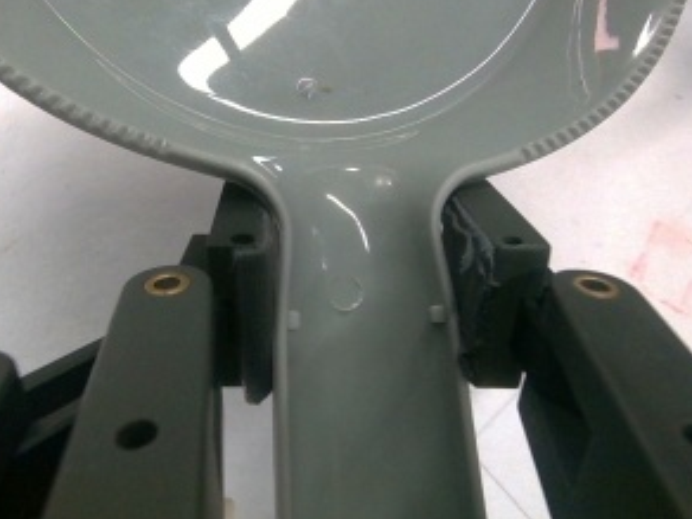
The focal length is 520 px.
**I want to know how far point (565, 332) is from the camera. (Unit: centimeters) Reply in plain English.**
The range from the camera to point (565, 332) is 7.3 centimetres.

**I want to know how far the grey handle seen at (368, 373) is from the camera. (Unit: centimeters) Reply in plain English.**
The range from the camera to the grey handle seen at (368, 373) is 8.8 centimetres.

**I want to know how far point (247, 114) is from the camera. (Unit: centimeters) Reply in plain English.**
The range from the camera to point (247, 114) is 10.9 centimetres.

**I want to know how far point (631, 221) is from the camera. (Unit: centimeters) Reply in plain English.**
The range from the camera to point (631, 221) is 23.8 centimetres.

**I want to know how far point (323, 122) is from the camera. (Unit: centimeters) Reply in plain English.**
The range from the camera to point (323, 122) is 11.1 centimetres.

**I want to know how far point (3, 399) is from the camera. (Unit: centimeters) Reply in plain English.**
The range from the camera to point (3, 399) is 5.6 centimetres.

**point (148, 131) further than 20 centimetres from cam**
no

